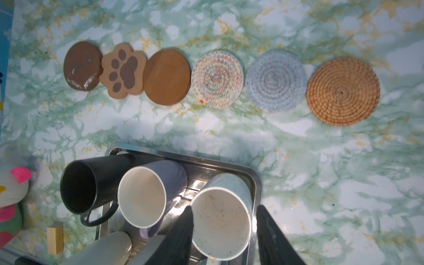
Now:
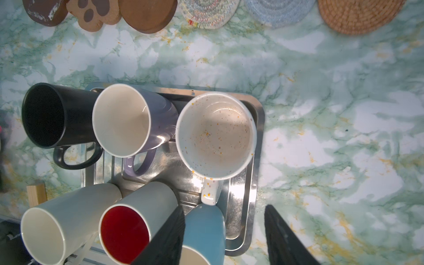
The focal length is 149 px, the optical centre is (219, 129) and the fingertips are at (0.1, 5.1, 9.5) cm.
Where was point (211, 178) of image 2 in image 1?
[214, 258]
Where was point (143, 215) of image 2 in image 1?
out of view
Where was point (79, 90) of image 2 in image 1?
[106, 159]
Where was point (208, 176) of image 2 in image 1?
[211, 256]
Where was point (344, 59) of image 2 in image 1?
[329, 144]
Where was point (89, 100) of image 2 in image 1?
[113, 166]
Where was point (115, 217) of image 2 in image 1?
out of view
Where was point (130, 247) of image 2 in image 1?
out of view
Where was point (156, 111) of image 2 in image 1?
[169, 180]
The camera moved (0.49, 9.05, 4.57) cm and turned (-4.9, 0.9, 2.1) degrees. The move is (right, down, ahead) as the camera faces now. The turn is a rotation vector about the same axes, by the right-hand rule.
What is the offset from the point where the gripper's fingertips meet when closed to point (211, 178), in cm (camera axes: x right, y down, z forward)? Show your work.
Match in image 1: (214, 258)
Lens distortion: small, but non-square pixels can throw off triangulation
Estimated depth ~ 16.2 cm
Right of the camera ~ -0.9 cm
Down from the camera ~ 5.0 cm
From the fingertips = (right, down, depth) - fingertips = (-0.9, 5.0, 16.2) - (0.1, 5.1, 9.5) = (-1.0, -0.1, 6.7) cm
Between the fingers? no
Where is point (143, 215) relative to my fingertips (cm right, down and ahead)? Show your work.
Match in image 1: out of view, so can't triangulate
Estimated depth ~ 19.3 cm
Right of the camera ~ -10.0 cm
Down from the camera ~ 10.5 cm
From the fingertips = (right, down, depth) - fingertips = (-10.0, 10.5, 19.3) - (0.1, 5.1, 9.5) = (-10.1, 5.4, 9.8) cm
Between the fingers? no
